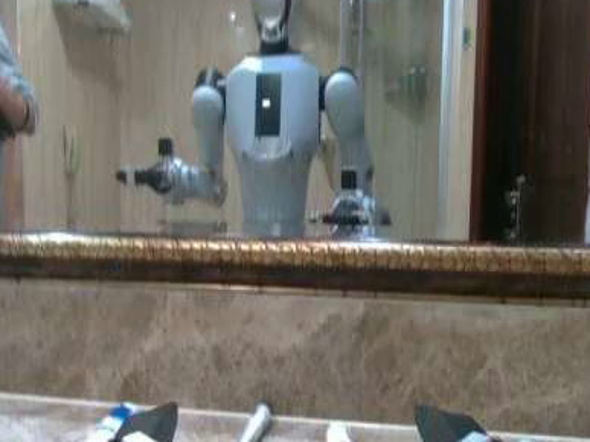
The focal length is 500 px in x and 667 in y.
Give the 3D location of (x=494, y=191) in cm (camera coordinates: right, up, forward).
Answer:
(64.5, 7.0, 164.1)

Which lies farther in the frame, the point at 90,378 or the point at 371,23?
the point at 371,23

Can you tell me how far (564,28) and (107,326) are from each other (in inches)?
50.22

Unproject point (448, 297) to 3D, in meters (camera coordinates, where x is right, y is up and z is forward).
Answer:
(0.189, -0.072, 0.618)

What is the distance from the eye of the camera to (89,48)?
8.680 ft

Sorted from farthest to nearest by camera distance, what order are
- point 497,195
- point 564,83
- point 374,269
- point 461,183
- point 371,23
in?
1. point 371,23
2. point 461,183
3. point 497,195
4. point 564,83
5. point 374,269

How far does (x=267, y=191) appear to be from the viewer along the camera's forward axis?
145.4 centimetres

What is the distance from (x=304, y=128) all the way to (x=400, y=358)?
87.8 cm

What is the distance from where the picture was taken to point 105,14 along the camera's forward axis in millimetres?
2516

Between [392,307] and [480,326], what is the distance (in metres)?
0.108

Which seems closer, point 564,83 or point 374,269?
point 374,269

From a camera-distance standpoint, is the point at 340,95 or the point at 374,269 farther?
the point at 340,95

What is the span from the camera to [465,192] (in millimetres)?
2010

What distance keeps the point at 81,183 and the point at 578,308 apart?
2.495 metres

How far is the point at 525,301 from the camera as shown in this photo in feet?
1.999

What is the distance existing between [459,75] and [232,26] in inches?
56.00

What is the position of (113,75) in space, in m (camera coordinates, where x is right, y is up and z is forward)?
(-1.075, 0.643, 2.908)

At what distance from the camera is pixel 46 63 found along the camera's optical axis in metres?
2.282

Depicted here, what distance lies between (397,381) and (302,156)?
872 mm

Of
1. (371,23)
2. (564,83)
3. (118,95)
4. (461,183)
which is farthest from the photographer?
(118,95)

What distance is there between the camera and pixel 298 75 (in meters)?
1.426

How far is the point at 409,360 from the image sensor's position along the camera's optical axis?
625 millimetres

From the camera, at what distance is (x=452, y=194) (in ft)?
6.863
